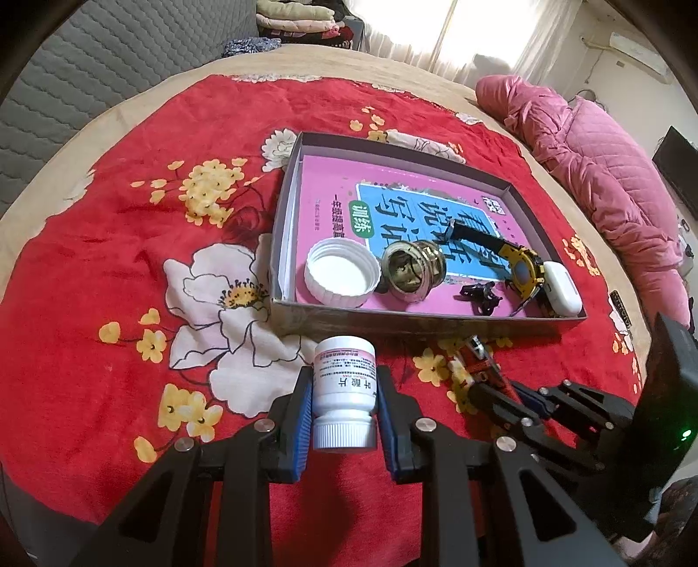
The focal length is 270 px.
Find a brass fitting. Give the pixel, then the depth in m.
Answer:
(412,271), 0.176 m

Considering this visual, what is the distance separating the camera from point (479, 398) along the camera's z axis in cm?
15.7

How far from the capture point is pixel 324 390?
9.9 cm

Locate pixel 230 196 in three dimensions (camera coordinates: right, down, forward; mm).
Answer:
(-109, -103, 222)

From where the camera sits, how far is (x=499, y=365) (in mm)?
193

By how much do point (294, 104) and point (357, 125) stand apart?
0.133 m

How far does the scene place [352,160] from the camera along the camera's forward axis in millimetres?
282

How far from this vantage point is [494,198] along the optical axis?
0.319m

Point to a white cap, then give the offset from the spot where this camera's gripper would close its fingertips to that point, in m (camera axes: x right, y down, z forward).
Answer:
(341, 272), offset (-0.003, -0.057, 0.053)

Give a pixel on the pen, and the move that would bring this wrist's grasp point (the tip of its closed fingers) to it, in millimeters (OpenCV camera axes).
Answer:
(473,356), offset (85, 0, 33)

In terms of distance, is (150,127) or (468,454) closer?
(468,454)

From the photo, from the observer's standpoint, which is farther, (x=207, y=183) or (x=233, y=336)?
(x=207, y=183)

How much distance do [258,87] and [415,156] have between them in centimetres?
38.9

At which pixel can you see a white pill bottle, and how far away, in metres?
(344, 387), 0.097 metres

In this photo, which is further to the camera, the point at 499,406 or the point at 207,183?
the point at 207,183

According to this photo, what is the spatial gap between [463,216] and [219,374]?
282mm

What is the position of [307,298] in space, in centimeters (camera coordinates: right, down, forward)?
(-2.5, -0.4, 17.5)

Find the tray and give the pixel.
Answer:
[428, 325]

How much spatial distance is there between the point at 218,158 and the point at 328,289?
0.211 metres

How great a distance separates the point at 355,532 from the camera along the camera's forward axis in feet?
0.358

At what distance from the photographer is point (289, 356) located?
15.5cm

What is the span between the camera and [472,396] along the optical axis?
16.1 centimetres

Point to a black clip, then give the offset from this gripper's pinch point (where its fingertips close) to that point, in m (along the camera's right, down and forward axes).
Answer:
[480, 294], offset (0.110, -0.043, 0.069)
